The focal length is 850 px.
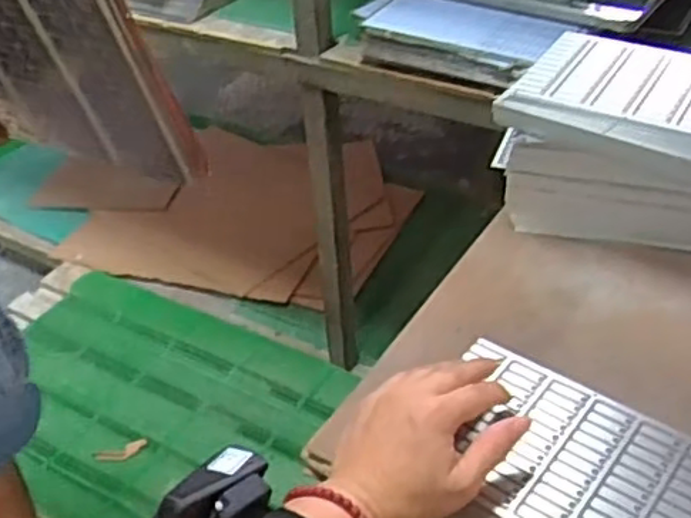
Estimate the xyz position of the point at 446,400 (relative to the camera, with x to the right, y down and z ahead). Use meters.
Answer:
(0.060, 0.084, 0.499)

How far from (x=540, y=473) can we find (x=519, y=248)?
0.238 meters

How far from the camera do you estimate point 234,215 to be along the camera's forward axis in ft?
6.457

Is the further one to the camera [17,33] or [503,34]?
[503,34]

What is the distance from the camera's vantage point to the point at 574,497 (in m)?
0.510

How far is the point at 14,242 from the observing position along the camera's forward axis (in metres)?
1.980

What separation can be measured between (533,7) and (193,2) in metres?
0.529

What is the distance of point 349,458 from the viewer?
51.2 centimetres

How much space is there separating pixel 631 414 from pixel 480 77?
23.13 inches

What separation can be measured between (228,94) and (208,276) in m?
1.188

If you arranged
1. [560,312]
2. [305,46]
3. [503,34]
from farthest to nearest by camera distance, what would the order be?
[305,46], [503,34], [560,312]

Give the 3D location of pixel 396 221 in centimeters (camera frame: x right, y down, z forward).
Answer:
(11.5, -8.4, 189.2)

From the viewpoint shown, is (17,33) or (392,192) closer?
(17,33)

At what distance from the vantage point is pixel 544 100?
0.665 metres

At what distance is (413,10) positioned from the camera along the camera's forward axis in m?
1.133

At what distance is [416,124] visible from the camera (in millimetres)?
2380

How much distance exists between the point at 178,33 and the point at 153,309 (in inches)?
24.05

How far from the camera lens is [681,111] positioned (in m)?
0.639

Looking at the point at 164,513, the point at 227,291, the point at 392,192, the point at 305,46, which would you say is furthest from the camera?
the point at 392,192

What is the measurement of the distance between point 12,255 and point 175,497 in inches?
70.98

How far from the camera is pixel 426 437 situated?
48.8cm

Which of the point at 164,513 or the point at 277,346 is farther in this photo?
the point at 277,346

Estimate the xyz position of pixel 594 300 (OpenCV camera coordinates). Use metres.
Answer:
(0.192, 0.032, 0.647)
